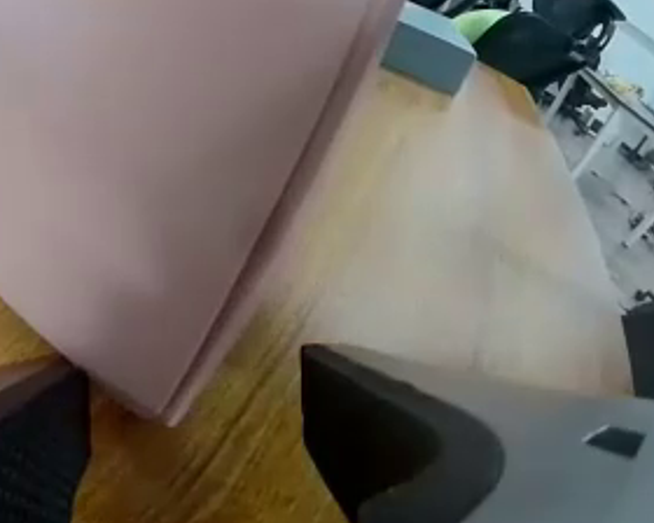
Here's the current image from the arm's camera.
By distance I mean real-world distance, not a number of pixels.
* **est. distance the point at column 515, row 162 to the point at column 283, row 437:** 36.5 cm
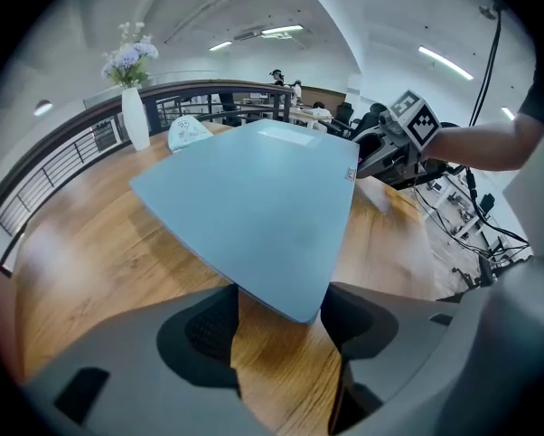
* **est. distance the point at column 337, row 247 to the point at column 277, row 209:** 5.3 cm
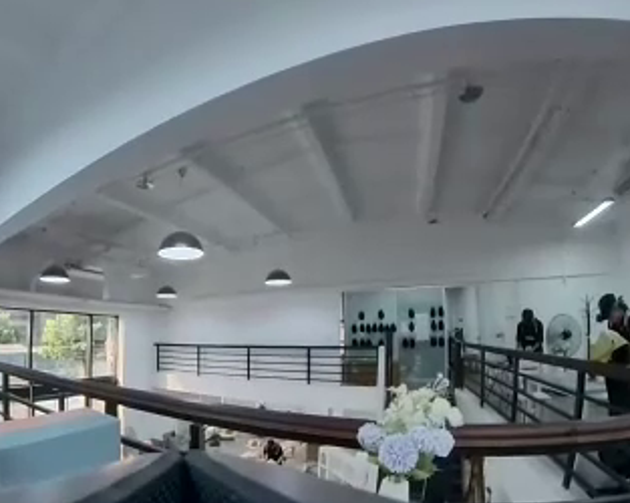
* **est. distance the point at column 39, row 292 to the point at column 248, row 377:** 487.6 cm
